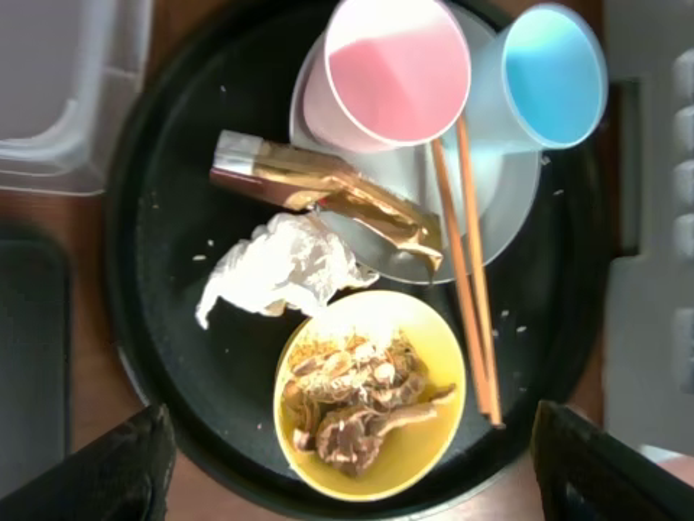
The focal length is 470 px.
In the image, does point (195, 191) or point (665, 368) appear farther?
point (665, 368)

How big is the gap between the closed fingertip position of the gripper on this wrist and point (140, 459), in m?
0.039

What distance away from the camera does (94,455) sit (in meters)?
0.072

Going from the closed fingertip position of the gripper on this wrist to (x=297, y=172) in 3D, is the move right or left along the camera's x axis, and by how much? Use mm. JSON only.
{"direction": "left", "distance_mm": 28}

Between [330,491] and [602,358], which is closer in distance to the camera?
[330,491]

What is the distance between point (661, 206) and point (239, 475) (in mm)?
361

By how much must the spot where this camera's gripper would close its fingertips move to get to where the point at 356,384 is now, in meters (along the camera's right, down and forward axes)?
(0.005, 0.043, 0.195)

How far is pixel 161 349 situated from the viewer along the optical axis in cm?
26.8

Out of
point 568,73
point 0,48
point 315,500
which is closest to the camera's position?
point 0,48

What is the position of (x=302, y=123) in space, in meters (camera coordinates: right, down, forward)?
(-0.027, -0.083, 0.287)

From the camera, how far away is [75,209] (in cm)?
25.5

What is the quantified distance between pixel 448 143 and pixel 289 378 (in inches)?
7.49

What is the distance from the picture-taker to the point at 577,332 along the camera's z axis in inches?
14.75

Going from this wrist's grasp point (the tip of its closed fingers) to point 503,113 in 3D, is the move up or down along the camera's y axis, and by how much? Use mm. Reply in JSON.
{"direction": "up", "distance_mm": 113}

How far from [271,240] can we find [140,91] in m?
0.110

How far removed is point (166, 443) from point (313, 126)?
223mm

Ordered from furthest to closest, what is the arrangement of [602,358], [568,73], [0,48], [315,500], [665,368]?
[602,358] > [665,368] > [315,500] > [568,73] > [0,48]

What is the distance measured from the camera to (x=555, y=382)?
14.46 inches

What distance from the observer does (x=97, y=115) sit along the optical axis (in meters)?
0.255

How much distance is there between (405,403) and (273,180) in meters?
0.161

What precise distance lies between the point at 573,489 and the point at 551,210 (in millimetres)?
328

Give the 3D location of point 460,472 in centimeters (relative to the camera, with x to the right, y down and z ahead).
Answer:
(8.3, 15.4, 33.9)

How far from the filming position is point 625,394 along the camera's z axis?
0.389 m

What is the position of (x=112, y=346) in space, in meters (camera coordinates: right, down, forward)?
(-0.131, 0.048, 0.263)

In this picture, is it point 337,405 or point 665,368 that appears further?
point 665,368

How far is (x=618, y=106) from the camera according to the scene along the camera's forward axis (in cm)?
39.6

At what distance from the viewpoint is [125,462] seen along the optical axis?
0.248 ft
